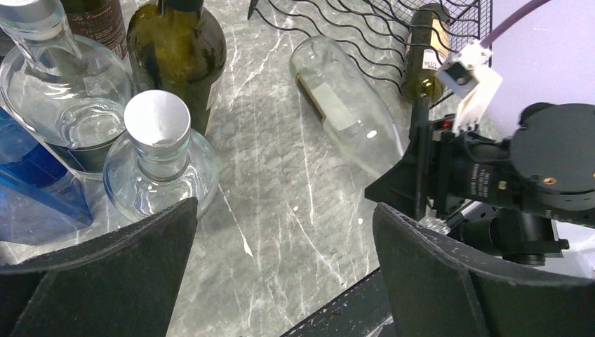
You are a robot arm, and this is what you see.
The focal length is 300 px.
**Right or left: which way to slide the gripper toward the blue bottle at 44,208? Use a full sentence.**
Compared with the jaws, the blue bottle at 44,208 is off to the left.

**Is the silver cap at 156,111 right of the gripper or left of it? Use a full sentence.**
The lateral correction needed for the silver cap at 156,111 is to the left.

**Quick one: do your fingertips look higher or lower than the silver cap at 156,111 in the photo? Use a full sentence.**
In the photo, the fingertips appear lower than the silver cap at 156,111.

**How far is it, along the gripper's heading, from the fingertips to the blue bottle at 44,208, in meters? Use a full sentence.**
Along where the gripper points, the separation between its tips and the blue bottle at 44,208 is 0.039 m.

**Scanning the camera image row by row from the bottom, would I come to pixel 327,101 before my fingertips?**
No.

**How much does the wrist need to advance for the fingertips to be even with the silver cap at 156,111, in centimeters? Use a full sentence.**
Moving straight along its axis, the tool tip reaches the level of the silver cap at 156,111 after 4.3 cm.

